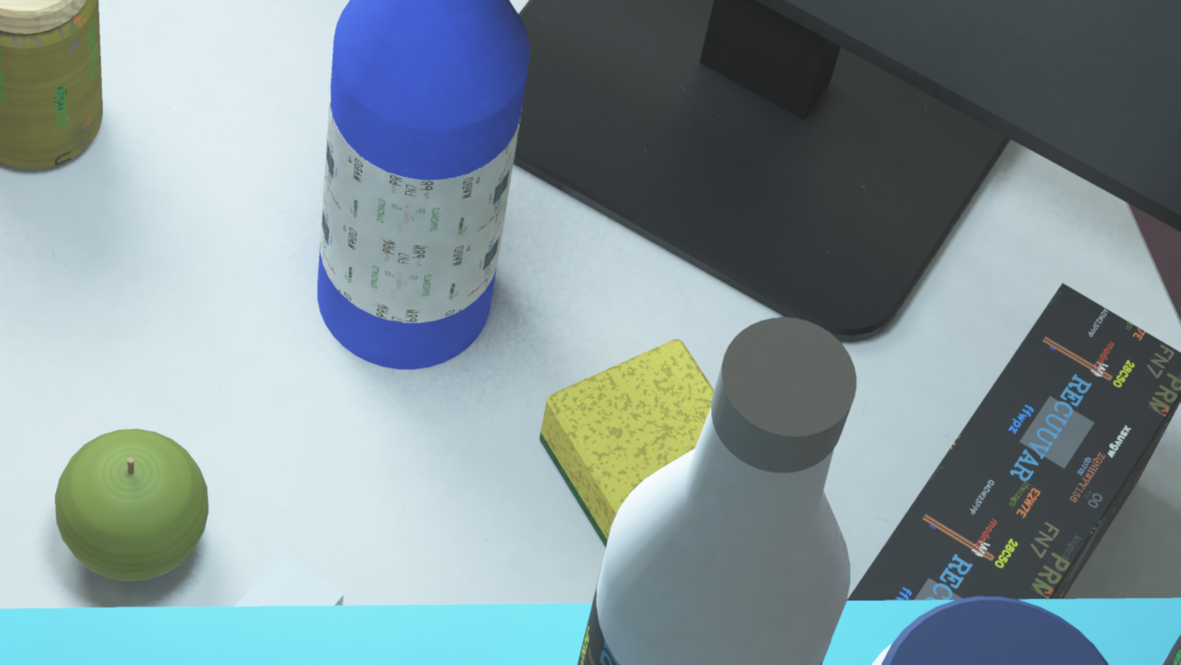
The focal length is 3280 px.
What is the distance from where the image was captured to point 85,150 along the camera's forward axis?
4.741 feet

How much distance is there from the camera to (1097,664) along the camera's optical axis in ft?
2.735

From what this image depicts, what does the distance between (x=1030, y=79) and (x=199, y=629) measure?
21.85 inches

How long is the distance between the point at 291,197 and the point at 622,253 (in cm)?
14.8

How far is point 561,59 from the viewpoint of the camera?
1485 mm

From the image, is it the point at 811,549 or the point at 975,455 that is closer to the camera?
the point at 811,549

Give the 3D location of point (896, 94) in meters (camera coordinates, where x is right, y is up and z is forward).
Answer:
(0.139, 0.109, 1.495)

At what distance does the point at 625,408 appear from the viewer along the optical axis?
1367 millimetres

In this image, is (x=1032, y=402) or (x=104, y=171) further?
(x=104, y=171)

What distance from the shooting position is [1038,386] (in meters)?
1.313

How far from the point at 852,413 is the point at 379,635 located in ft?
1.711

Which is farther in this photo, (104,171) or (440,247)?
(104,171)

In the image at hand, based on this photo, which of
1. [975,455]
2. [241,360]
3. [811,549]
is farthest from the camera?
[241,360]

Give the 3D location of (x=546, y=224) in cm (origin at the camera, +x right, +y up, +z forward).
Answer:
(-2.0, 4.8, 145.1)

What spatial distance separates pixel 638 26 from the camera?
149.8 centimetres

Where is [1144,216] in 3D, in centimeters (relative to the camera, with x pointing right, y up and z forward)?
(39.0, 8.2, 230.9)

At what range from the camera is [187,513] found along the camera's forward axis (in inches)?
51.61

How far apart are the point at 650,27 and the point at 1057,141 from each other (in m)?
0.216

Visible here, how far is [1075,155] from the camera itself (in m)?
1.379

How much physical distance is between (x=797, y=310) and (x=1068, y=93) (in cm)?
16.0

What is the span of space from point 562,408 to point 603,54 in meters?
0.202

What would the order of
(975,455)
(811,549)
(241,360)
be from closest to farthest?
(811,549) < (975,455) < (241,360)

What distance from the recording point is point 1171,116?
132.7cm
